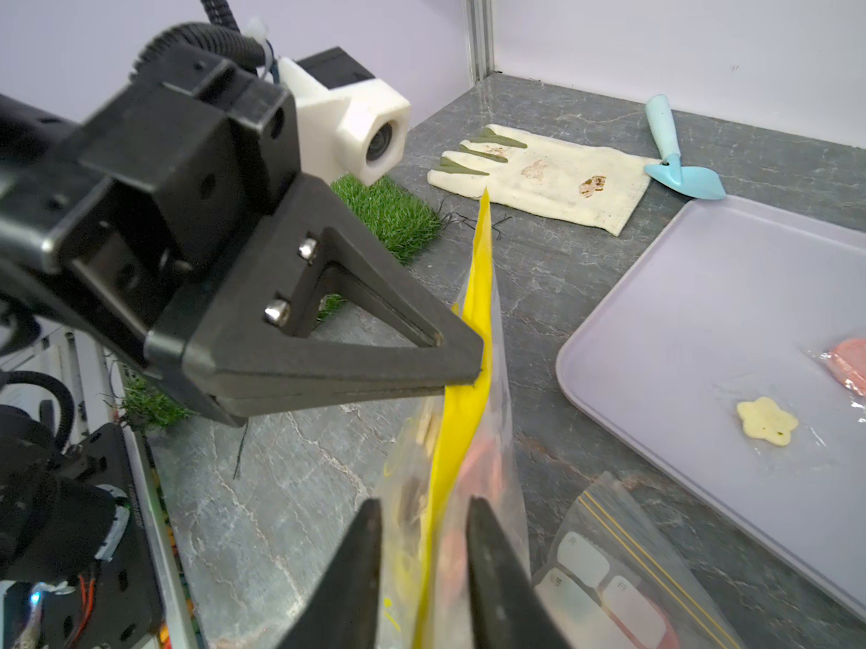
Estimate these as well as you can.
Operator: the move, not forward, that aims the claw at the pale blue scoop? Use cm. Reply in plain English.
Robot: 28.7 cm to the right and 3.4 cm up to line up with the pale blue scoop.
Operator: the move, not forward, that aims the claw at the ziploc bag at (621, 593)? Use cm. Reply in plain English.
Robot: 10.5 cm to the right and 11.9 cm down to line up with the ziploc bag at (621, 593).
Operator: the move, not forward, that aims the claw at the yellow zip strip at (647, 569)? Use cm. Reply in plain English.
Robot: 13.5 cm to the right and 13.7 cm down to line up with the yellow zip strip at (647, 569).
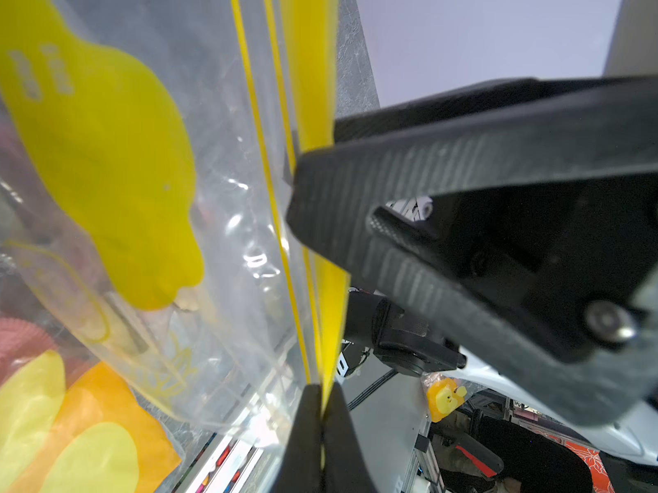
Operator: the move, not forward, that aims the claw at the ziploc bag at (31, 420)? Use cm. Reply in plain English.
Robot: 12.2 cm to the left and 2.9 cm down to line up with the ziploc bag at (31, 420).
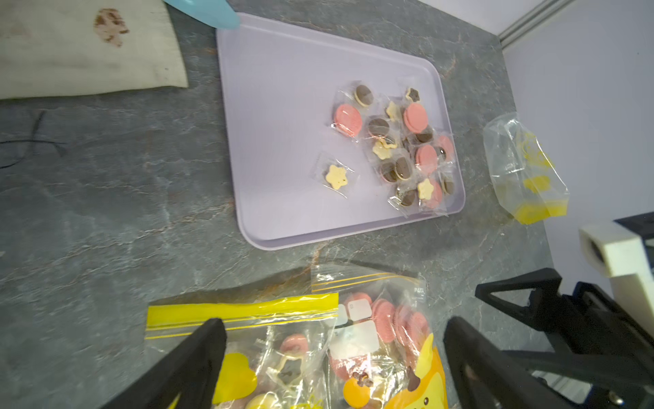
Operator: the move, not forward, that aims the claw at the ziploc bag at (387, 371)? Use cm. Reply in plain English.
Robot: 6.2 cm to the right and 18.1 cm down to line up with the ziploc bag at (387, 371).
